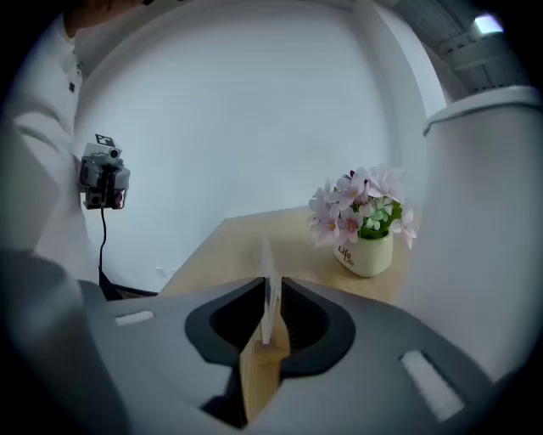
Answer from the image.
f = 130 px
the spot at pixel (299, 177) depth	25 in.
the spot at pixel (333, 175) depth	25 in.
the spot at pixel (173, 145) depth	23 in.
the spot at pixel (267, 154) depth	24 in.
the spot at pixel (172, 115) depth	21 in.
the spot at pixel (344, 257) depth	9 in.
